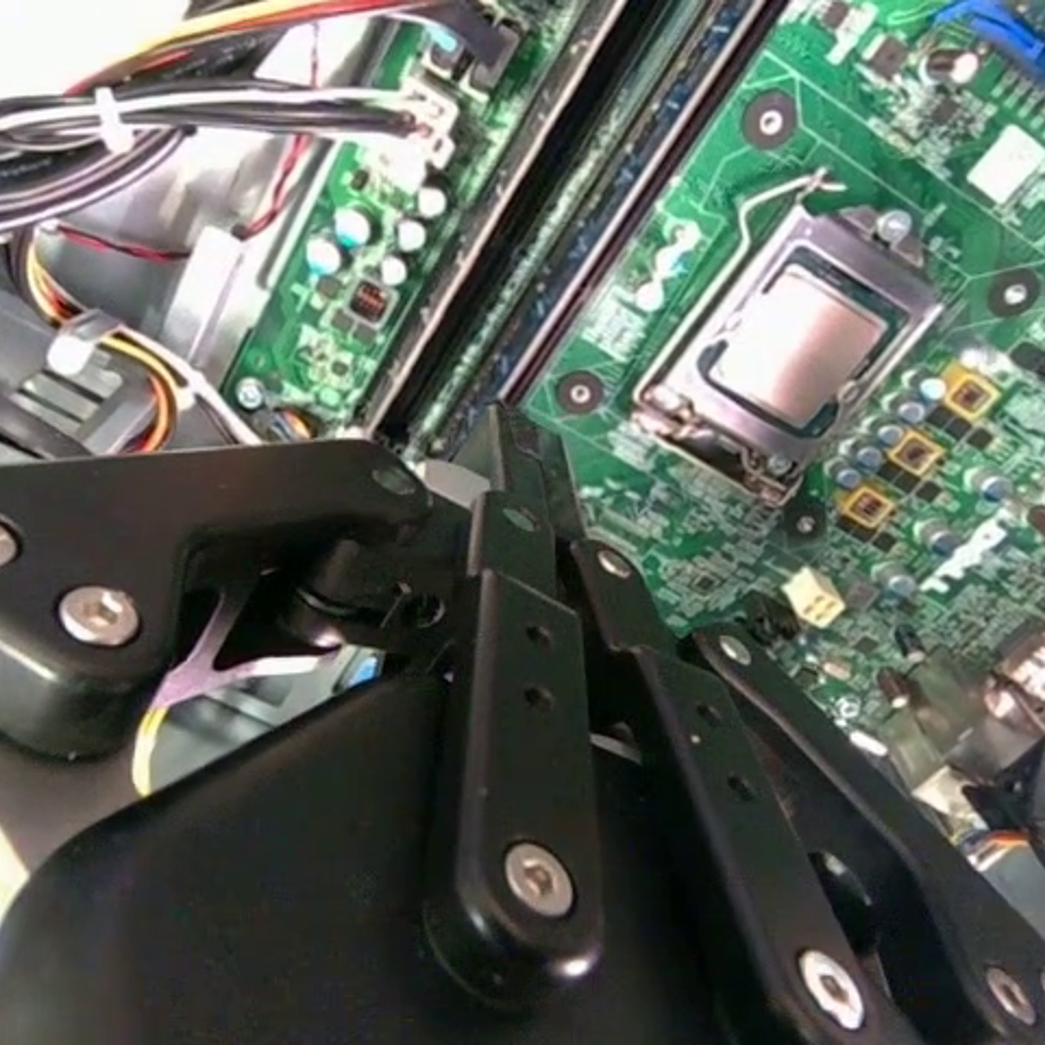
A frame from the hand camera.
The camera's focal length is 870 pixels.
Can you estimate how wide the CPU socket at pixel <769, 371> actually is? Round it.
About 0.07 m.
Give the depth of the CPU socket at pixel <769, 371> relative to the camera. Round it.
About 0.21 m from the camera.
